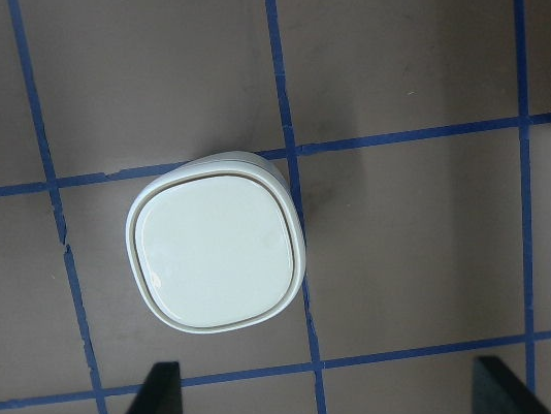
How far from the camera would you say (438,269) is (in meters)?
0.51

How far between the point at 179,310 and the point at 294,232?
0.356 feet

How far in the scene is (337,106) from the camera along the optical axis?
47.0 cm

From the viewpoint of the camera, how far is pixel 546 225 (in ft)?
1.62

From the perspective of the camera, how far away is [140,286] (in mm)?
371

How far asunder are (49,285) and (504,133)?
1.638ft

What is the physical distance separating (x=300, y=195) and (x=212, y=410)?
0.876 ft

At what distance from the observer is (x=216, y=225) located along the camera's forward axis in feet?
1.18

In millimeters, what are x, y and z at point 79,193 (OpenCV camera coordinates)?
(-199, -14, 493)

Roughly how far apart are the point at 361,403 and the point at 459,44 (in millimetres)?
400

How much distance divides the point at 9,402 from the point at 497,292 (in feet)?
1.82

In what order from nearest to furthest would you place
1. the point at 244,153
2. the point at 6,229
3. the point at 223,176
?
the point at 223,176 < the point at 244,153 < the point at 6,229

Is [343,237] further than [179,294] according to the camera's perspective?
Yes

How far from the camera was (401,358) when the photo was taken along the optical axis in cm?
53.2

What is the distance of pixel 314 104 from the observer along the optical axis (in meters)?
0.47

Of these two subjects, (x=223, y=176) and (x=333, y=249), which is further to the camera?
(x=333, y=249)

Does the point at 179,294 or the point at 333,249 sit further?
the point at 333,249

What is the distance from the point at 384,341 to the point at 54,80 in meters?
0.44

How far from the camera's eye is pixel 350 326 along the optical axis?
0.52 m

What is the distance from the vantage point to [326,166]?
1.589 ft

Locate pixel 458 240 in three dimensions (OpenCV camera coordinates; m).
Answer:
(0.194, 0.035, 0.500)

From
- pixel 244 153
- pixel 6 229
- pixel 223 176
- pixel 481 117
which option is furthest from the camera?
pixel 6 229

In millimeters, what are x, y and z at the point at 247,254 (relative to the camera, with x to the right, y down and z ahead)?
(-22, 36, 365)
